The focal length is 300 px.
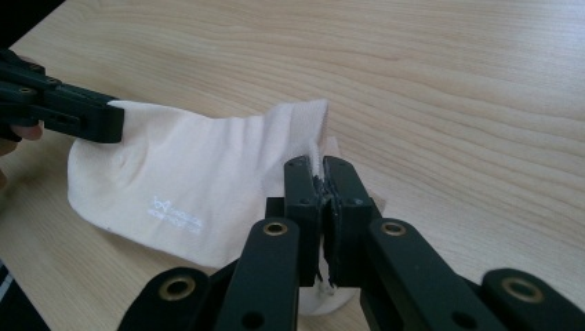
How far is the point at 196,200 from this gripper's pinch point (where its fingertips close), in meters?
0.069

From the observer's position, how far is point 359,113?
19.1 cm

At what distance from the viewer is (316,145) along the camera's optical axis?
0.376ft

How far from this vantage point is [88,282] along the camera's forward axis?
0.182m

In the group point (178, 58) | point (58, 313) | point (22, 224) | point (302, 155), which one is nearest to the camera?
point (302, 155)

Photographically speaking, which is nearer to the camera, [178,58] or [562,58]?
[562,58]

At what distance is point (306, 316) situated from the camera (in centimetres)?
12.9

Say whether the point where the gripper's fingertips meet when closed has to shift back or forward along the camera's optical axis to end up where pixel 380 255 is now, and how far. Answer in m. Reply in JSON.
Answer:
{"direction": "back", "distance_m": 0.049}

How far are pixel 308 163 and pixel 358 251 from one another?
35 mm

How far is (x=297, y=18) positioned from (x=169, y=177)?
17.5cm

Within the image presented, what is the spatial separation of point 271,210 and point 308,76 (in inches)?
6.13

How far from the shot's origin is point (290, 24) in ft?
0.837

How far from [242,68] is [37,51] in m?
0.296

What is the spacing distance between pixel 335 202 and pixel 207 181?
0.093m

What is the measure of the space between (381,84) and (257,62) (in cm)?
10.2

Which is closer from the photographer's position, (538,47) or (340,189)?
(340,189)

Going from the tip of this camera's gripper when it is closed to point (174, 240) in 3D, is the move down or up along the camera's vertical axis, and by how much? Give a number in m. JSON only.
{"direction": "down", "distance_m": 0.030}

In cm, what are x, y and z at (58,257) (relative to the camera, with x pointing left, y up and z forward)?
(15.5, -6.1, 19.8)

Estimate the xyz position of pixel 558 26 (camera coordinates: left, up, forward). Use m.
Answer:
(-0.164, 0.085, 0.184)

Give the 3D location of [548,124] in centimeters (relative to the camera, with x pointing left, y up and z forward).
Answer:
(-13.4, 2.1, 15.6)

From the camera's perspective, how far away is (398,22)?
0.729 feet

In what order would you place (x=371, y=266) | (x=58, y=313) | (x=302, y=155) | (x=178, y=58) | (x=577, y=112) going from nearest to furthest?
(x=371, y=266) < (x=302, y=155) < (x=577, y=112) < (x=58, y=313) < (x=178, y=58)

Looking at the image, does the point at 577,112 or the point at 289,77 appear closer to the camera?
the point at 577,112

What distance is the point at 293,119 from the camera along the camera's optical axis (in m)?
0.131

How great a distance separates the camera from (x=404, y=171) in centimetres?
16.4

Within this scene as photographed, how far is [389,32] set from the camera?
0.721 feet

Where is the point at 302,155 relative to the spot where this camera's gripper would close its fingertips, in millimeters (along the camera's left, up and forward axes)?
(5, 10, 0)
